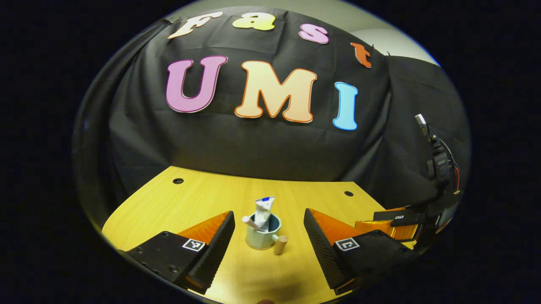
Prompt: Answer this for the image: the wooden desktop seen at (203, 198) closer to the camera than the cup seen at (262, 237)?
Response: No.

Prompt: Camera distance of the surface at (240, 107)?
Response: It's about 528 mm away.

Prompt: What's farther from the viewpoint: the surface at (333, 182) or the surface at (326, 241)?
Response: the surface at (333, 182)

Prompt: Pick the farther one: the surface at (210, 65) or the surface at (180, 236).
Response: It's the surface at (210, 65).

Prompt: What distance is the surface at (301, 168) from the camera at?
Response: Looks like 707 mm.

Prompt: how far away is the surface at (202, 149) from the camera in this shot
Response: The camera is 593 mm from the surface at (202, 149).

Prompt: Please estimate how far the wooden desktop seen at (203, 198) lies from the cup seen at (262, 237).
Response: Straight line: 315 mm.

